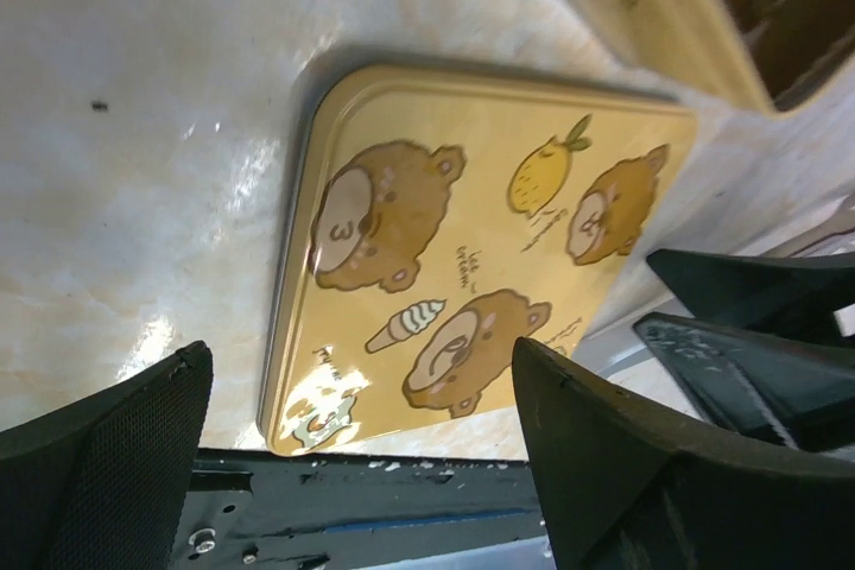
<question>Going 10 cm along the direction the fingers point: short of the gold tin at pixel [485, 183] still? Reply YES or NO.</question>
<answer>NO.</answer>
<question>Does the gold tin at pixel [485, 183] lie on the left-hand or right-hand side of the gripper?</question>
<answer>Right.</answer>
